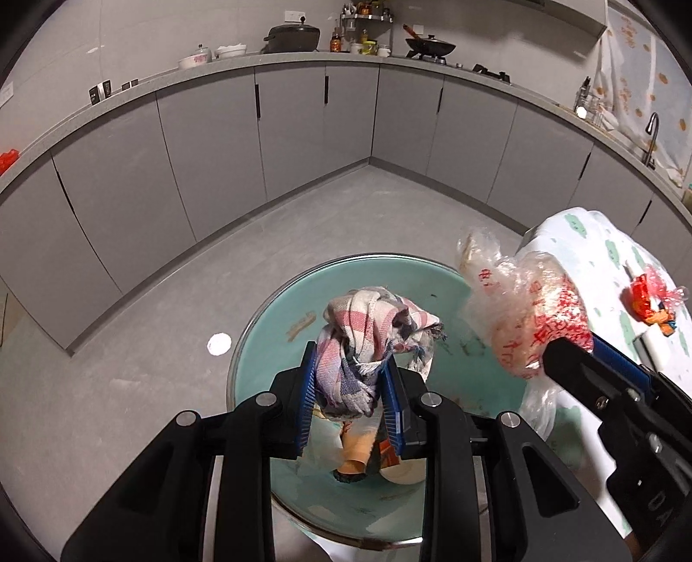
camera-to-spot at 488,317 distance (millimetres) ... 113
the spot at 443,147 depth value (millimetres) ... 1271
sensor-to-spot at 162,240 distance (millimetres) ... 833
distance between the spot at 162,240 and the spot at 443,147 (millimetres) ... 1444
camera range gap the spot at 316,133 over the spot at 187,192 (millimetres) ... 336
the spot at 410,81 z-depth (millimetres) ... 1119
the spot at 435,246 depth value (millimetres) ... 1172
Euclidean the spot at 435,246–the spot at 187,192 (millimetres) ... 1072
